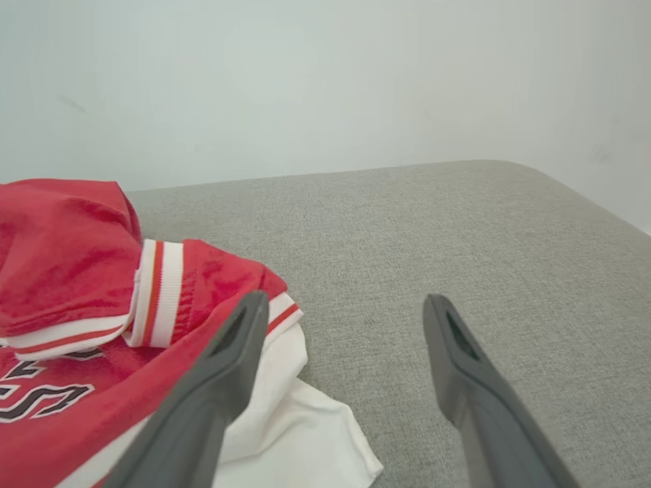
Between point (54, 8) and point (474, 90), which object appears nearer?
point (54, 8)

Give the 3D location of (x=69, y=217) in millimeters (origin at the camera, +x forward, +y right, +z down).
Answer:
(222, -141, -14)

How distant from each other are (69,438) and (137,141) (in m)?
0.562

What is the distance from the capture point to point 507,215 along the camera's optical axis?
1.173 feet

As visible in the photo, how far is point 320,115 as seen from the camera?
2.069 feet

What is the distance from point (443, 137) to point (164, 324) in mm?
604

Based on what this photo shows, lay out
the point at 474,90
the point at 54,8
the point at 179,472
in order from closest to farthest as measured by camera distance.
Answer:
the point at 179,472 → the point at 54,8 → the point at 474,90

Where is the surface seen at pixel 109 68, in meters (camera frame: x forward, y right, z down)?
(0.566, -0.306, -0.249)

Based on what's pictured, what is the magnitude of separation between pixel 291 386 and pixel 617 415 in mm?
165

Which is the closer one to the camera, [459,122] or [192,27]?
[192,27]

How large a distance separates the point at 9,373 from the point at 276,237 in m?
0.187

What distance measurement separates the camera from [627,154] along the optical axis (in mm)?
737

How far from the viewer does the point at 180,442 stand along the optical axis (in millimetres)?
66

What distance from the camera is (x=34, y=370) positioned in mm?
211

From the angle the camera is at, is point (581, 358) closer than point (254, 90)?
Yes

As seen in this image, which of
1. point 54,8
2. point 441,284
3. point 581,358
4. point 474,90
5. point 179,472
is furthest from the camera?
point 474,90

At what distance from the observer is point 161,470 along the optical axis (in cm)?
6.1

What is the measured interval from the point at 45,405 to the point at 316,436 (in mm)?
132

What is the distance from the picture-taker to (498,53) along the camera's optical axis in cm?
60.8

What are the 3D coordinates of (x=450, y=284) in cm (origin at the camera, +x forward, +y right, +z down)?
(26.7, 8.6, 2.8)

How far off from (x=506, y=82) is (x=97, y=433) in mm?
706

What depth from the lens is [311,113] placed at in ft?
2.059

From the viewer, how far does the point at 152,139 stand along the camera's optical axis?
2.045ft
